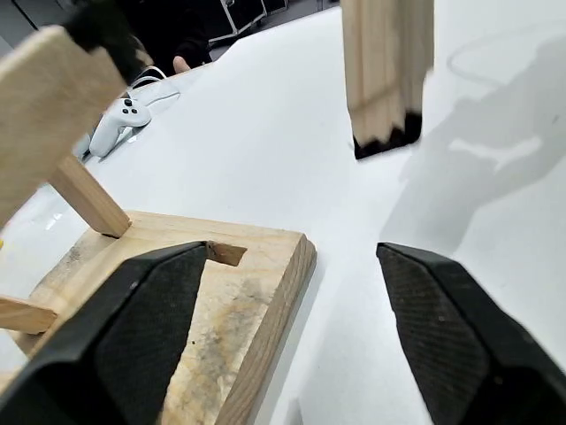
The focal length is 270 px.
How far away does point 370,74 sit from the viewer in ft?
0.387

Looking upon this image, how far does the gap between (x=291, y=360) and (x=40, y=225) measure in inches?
17.80

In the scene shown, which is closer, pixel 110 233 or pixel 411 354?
pixel 411 354

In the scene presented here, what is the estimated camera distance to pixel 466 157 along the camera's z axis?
19.1 cm

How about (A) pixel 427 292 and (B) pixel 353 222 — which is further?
(B) pixel 353 222

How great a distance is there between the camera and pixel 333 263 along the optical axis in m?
0.168

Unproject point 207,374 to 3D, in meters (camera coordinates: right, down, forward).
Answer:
(-0.037, 0.066, 0.123)

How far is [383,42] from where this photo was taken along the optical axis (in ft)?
0.365

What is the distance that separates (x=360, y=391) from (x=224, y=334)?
2.72 inches

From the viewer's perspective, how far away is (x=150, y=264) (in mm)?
68

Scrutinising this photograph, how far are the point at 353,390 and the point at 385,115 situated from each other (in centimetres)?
12.7

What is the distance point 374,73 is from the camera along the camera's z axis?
117 mm

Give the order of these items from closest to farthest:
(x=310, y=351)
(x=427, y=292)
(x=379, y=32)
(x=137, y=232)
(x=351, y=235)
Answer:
(x=427, y=292)
(x=379, y=32)
(x=310, y=351)
(x=351, y=235)
(x=137, y=232)

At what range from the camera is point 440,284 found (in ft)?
0.204

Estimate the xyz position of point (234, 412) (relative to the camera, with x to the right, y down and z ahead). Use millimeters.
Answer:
(-24, 81, 120)

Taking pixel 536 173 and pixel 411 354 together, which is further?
pixel 536 173

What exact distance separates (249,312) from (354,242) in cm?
8.0

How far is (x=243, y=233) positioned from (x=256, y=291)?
48 millimetres

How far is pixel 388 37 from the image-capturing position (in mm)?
110

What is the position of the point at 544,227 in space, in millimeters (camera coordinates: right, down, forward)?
(135, -2, 141)

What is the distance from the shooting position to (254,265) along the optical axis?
0.513ft

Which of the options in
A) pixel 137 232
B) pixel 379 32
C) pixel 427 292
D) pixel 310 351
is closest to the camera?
pixel 427 292

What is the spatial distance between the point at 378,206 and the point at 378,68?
0.092 meters
